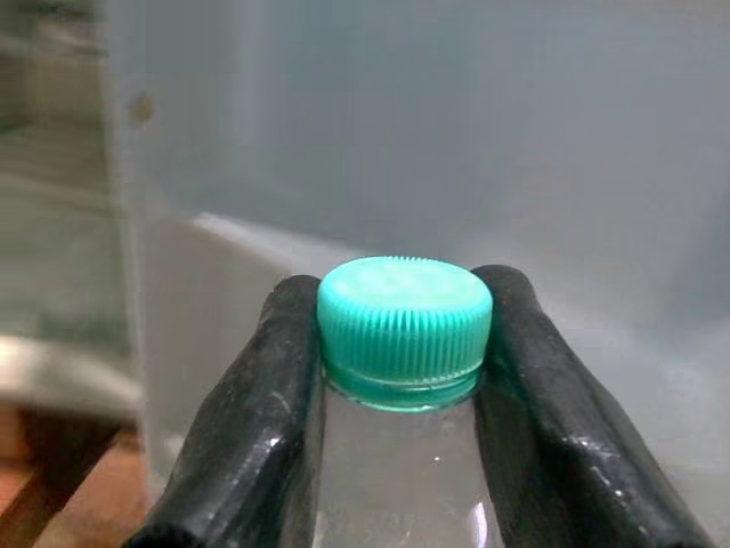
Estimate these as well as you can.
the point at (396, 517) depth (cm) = 9.4
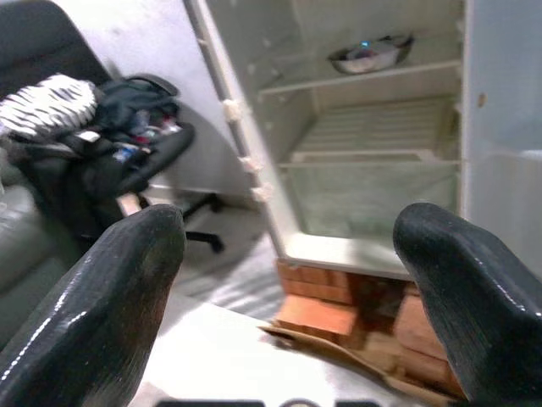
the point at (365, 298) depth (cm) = 100.1
